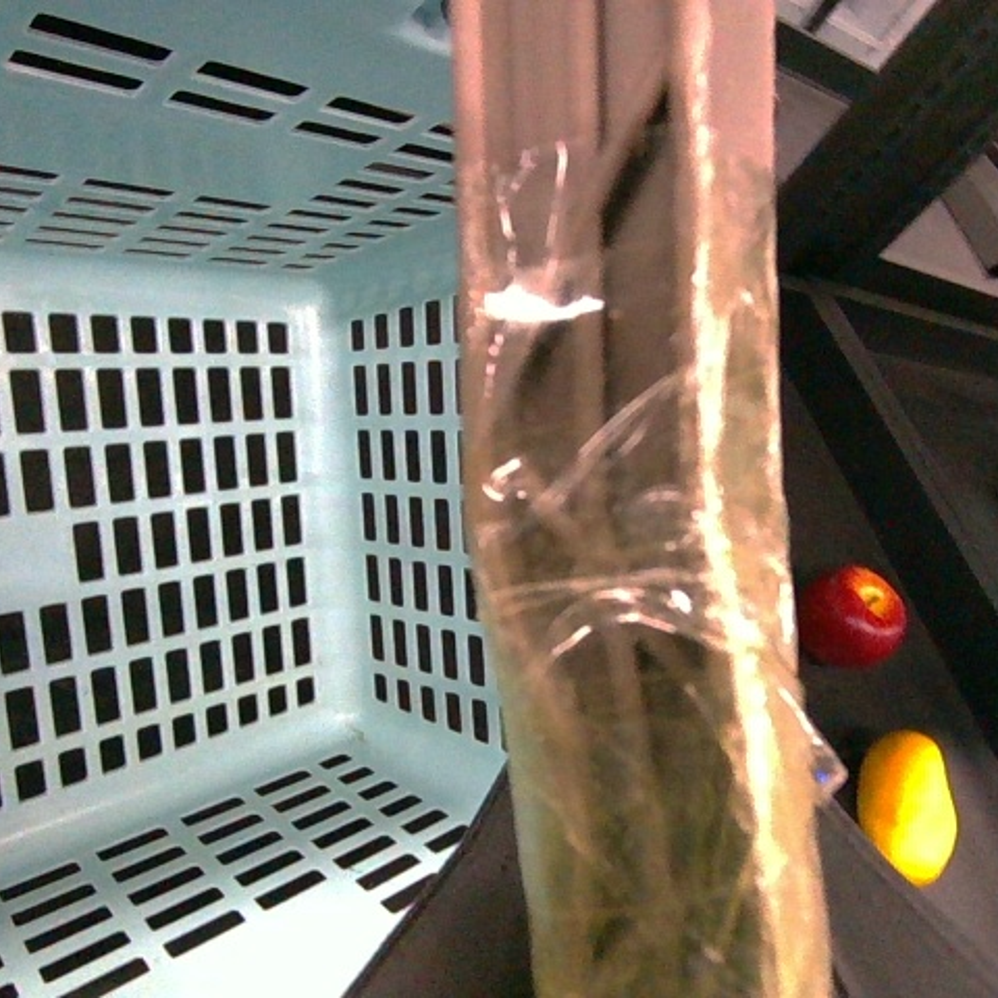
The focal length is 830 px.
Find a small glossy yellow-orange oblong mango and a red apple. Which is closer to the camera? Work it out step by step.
Small glossy yellow-orange oblong mango: pixel (907, 803), depth ≈ 59.2 cm
Red apple: pixel (851, 616), depth ≈ 66.2 cm
Compare the depths: 59.2 < 66.2
Closer: small glossy yellow-orange oblong mango
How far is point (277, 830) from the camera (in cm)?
30.5
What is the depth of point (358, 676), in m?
0.358
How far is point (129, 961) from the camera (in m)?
0.238
